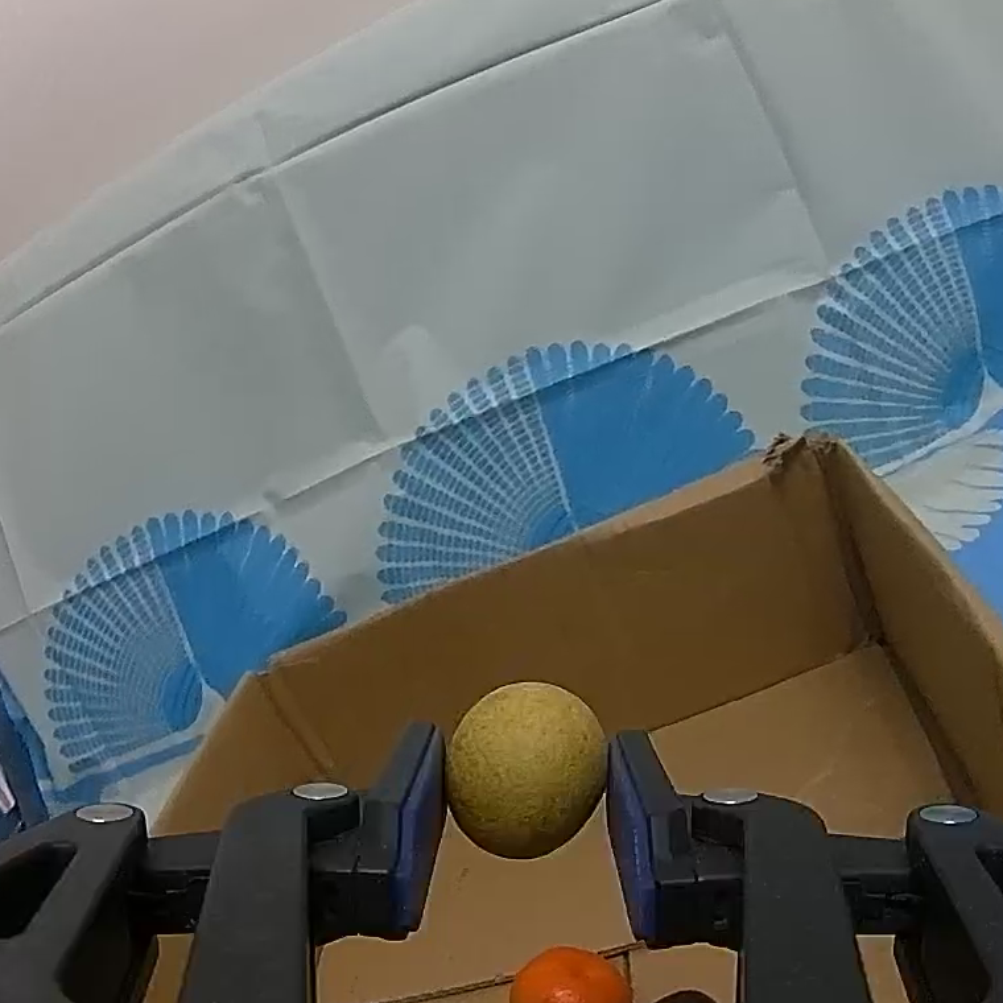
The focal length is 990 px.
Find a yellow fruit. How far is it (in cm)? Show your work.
Location: (525, 751)
Opposite edges: (525, 682), (525, 858)
Size in pixels = 858 − 682 = 176 px
Real size ≈ 2.6 cm
Depth = focal length × real size / size in pixels = 990 × 2.6 / 176 = 14.6 cm
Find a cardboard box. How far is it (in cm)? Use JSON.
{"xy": [775, 620], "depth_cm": 42.3}
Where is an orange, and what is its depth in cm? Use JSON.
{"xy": [562, 983], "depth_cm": 28.8}
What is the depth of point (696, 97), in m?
0.61
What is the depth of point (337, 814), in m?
0.10
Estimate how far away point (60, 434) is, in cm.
69.1
